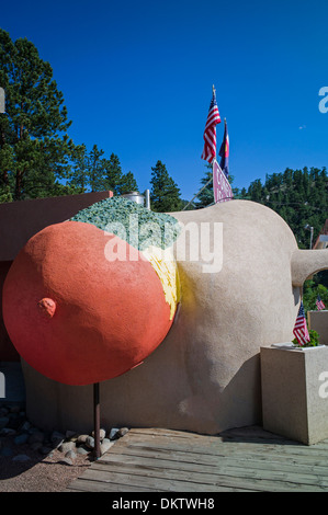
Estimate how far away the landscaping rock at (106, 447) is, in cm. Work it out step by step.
Endpoints: (113, 441), (101, 455)
Real size ≈ 25.8 cm
Size in pixels = √((113 − 101)² + (455 − 441)²) = 18 px
Focal length ≈ 380 px
Distance = focal length × real size / size in pixels = 380 × 25.8 / 18 = 544.7 cm
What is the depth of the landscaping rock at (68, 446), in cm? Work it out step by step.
Endpoints: (58, 449), (75, 444)
Real size ≈ 25.6 cm
Size in pixels = √((75 − 58)² + (449 − 444)²) = 18 px
Distance = focal length × real size / size in pixels = 380 × 25.6 / 18 = 540.4 cm
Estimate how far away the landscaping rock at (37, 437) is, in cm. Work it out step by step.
Endpoints: (28, 436), (44, 436)
Real size ≈ 24.1 cm
Size in pixels = 44 − 28 = 16 px
Distance = focal length × real size / size in pixels = 380 × 24.1 / 16 = 572.4 cm
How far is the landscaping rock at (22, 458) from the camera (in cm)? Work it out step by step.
Endpoints: (12, 458), (30, 457)
Real size ≈ 25.0 cm
Size in pixels = √((30 − 12)² + (458 − 457)²) = 18 px
Distance = focal length × real size / size in pixels = 380 × 25.0 / 18 = 527.8 cm
